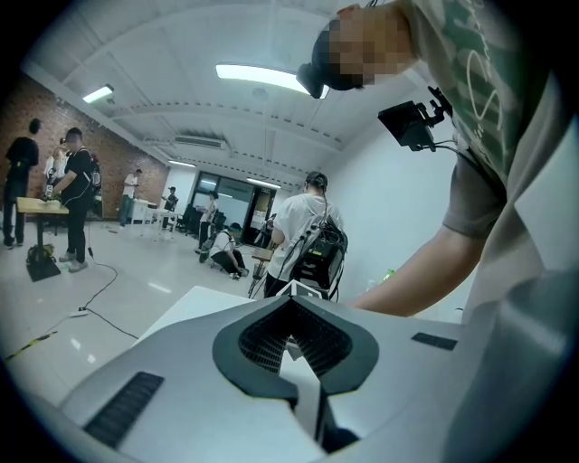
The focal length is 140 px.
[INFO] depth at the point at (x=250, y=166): 372.5 cm
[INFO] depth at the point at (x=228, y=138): 270.3 cm
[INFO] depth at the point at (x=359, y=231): 135.9 cm
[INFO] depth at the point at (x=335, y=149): 217.9 cm
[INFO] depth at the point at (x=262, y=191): 384.7 cm
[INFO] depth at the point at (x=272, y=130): 224.6 cm
